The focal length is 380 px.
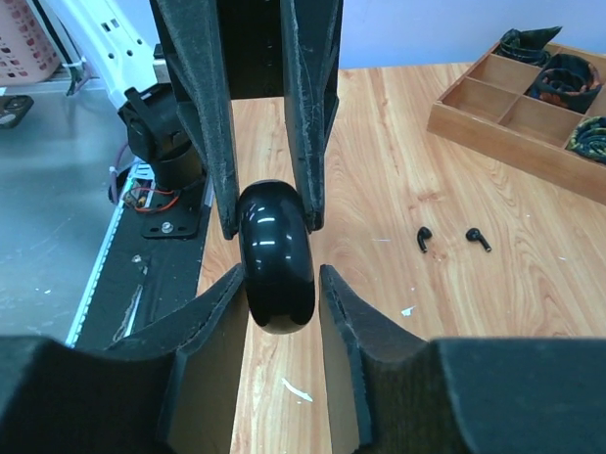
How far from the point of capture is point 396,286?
414 millimetres

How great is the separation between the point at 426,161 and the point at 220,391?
49.5cm

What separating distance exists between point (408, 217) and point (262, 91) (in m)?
0.340

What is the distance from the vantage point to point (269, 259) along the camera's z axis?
10.7 centimetres

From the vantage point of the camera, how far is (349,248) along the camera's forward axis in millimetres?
447

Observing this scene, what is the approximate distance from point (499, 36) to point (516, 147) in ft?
0.994

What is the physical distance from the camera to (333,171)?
52.8 centimetres

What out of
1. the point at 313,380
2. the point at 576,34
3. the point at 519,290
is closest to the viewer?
the point at 313,380

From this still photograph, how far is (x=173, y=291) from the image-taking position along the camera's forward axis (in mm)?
422

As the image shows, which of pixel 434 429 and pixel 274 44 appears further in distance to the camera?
pixel 274 44

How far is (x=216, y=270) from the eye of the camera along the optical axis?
17.21 inches

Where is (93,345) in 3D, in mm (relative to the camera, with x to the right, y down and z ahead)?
(-213, 121, 384)

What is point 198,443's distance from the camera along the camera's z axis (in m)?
0.076

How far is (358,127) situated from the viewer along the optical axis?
23.01 inches

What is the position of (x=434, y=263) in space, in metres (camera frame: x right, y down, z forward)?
(0.147, 0.041, 0.428)

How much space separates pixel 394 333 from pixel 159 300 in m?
0.380

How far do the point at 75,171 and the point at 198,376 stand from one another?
58.1 centimetres

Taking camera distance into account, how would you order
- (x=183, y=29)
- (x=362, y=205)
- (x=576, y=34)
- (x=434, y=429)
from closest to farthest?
(x=434, y=429)
(x=183, y=29)
(x=362, y=205)
(x=576, y=34)

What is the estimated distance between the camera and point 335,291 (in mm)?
114

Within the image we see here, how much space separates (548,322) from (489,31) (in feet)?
1.740

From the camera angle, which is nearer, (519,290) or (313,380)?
(313,380)

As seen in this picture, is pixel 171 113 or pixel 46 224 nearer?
pixel 171 113

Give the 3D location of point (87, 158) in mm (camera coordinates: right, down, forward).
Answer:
(-325, -103, 567)
